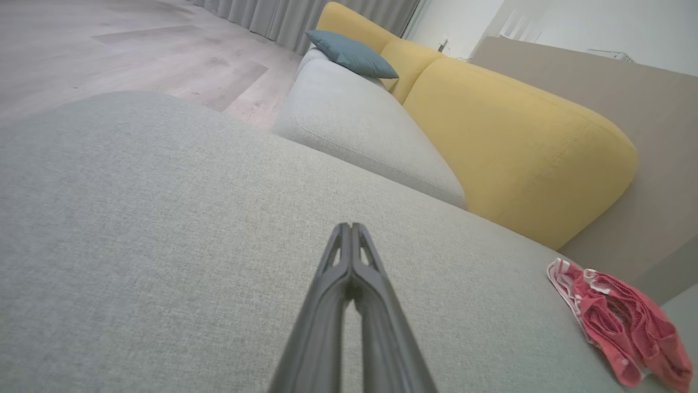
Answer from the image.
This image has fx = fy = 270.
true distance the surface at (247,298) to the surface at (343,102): 73.1 cm
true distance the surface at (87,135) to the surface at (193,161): 9.9 cm
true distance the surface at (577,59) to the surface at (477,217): 97.0 cm
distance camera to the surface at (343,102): 80.8 cm
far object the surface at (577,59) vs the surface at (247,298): the surface at (577,59)
